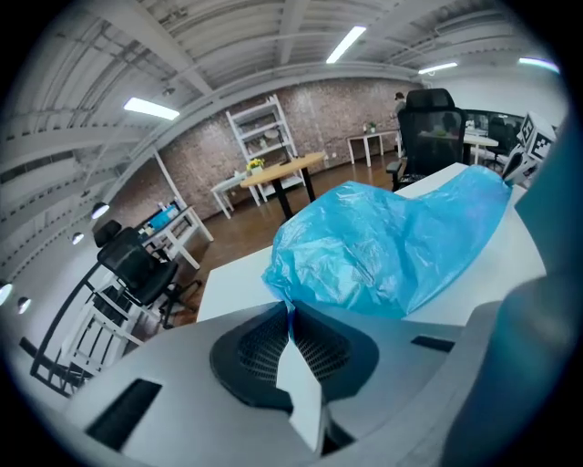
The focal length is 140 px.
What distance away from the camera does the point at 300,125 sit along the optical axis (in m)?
2.845

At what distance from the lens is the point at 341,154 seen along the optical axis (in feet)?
10.933

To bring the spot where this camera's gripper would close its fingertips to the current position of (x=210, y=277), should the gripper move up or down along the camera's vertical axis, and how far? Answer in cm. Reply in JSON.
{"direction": "down", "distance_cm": 3.9}

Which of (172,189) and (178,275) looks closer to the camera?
(178,275)

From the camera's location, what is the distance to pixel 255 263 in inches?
8.99

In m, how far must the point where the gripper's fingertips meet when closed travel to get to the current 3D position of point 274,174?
1.145

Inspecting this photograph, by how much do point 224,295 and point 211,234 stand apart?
109.44 inches

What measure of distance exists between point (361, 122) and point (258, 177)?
3707 millimetres

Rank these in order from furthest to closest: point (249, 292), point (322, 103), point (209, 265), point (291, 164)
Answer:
point (322, 103)
point (209, 265)
point (291, 164)
point (249, 292)

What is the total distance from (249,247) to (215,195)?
5.366ft

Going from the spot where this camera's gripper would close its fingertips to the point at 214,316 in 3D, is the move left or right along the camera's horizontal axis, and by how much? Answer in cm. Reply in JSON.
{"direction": "left", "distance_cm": 11.1}

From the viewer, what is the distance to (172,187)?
2864 millimetres

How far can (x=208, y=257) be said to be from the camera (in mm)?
1889

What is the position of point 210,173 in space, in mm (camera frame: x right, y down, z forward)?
(-1934, -1404, 3056)

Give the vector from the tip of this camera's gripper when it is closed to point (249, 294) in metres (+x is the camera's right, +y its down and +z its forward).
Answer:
(-0.062, 0.037, 0.068)

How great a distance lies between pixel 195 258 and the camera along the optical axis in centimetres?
200.3

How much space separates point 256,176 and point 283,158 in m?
2.151

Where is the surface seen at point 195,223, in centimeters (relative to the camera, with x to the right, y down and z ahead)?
(-258.7, -15.8, 342.7)

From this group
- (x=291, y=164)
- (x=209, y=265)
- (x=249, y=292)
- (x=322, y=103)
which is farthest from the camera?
(x=322, y=103)

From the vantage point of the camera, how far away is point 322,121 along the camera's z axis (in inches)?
112.36

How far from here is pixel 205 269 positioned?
1654 millimetres

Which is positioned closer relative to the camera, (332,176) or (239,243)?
(239,243)

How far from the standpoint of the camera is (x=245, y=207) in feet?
10.453

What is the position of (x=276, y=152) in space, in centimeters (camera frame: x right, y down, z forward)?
(-27.9, -187.9, 309.9)

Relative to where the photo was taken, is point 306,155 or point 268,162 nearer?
point 306,155

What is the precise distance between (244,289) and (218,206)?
385.1cm

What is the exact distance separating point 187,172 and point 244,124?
1870 mm
